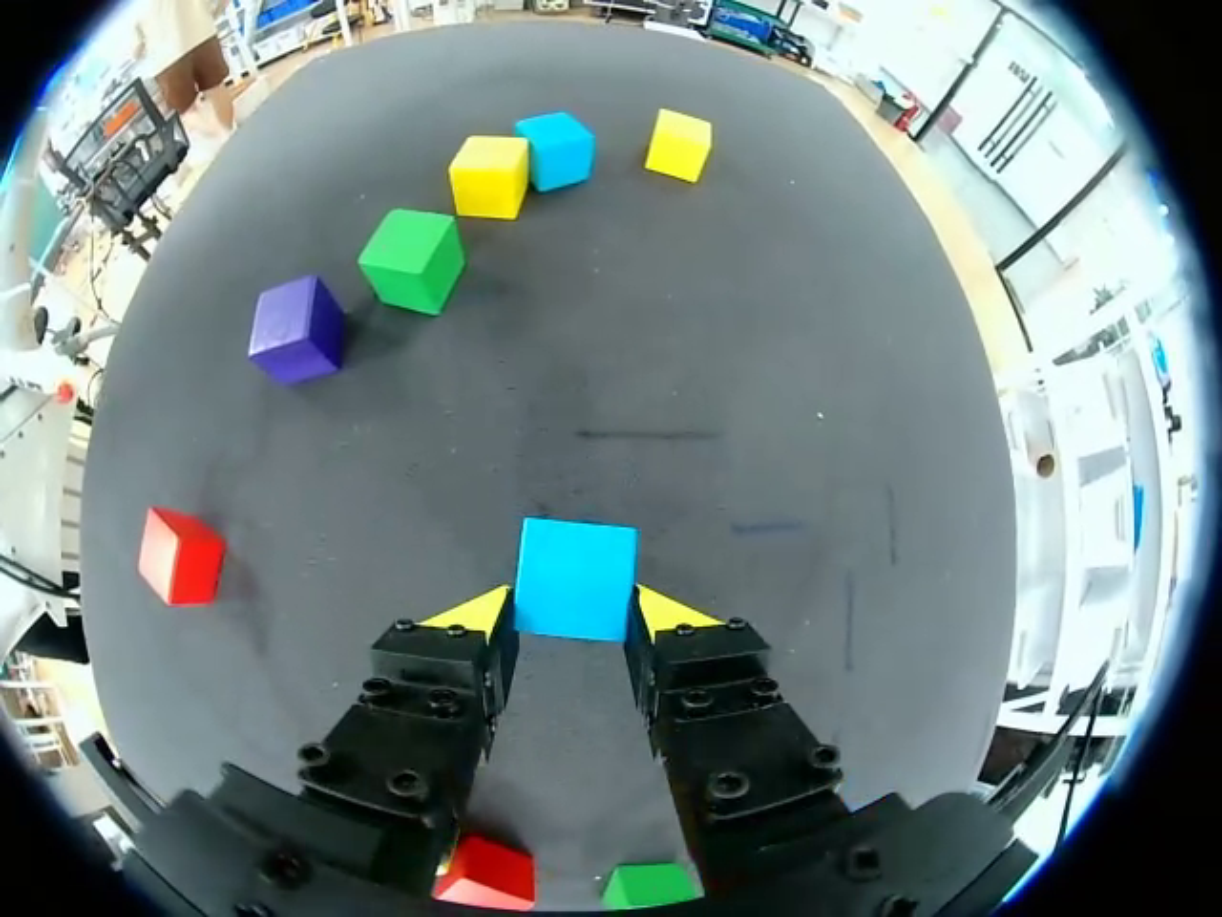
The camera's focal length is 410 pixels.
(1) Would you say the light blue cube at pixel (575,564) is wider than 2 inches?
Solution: No.
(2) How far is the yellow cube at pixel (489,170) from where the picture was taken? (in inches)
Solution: 5.5
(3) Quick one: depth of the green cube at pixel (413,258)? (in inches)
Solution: 4.9
